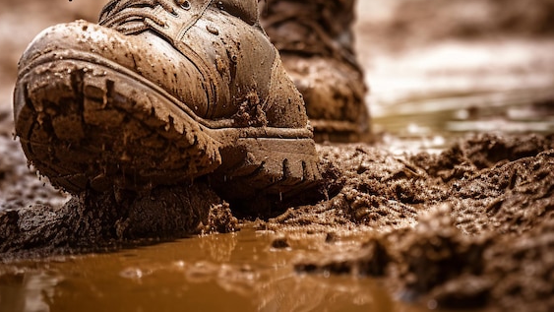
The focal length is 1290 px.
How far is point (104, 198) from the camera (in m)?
0.846
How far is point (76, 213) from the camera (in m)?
0.850
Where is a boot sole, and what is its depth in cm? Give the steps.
Pixel: (147, 135)
Endpoints: (14, 105), (318, 176)
Apparent span = √((318 − 14)² + (176 − 105)²) = 312 px
True span ≈ 19.4 cm
Depth = focal length × true span / apparent span = 1290 × 19.4 / 312 = 80.2 cm
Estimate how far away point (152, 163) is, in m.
0.810
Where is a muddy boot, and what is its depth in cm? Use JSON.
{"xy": [164, 55], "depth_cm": 82.3}
